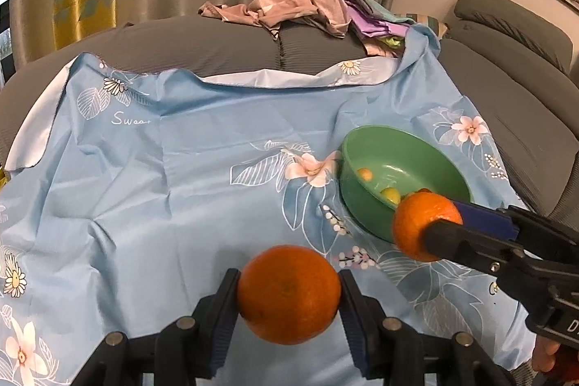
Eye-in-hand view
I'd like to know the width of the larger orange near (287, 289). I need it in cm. 4.2 cm
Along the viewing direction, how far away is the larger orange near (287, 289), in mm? 91 mm
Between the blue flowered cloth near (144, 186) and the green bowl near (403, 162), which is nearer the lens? The blue flowered cloth
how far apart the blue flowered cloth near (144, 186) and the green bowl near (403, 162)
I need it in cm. 40.9 cm
